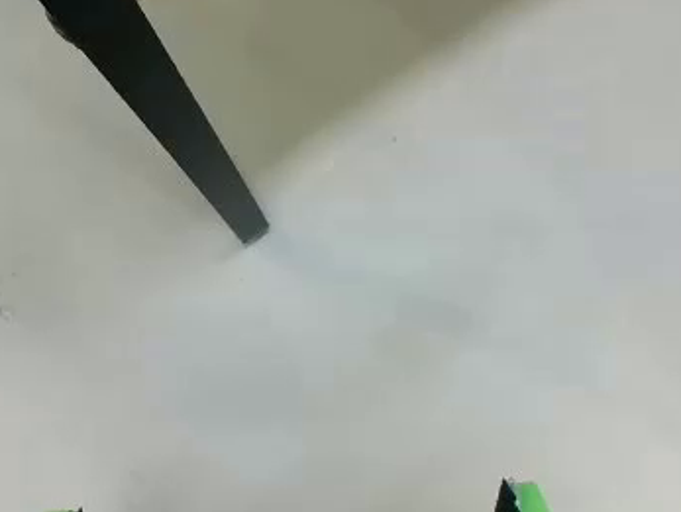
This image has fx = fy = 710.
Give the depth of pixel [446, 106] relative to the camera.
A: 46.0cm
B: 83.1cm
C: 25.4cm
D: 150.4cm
C
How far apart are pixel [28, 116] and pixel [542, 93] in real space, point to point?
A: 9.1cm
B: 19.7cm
B
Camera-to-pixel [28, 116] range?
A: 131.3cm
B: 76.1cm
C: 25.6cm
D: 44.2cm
C
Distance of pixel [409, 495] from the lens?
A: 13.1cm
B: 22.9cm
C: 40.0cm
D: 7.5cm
B
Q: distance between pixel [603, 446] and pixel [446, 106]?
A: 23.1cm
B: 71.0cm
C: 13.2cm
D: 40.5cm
C
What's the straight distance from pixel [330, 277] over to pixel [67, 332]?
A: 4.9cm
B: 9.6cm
B
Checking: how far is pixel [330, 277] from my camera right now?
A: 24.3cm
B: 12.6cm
A
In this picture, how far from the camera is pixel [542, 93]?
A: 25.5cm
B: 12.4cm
A
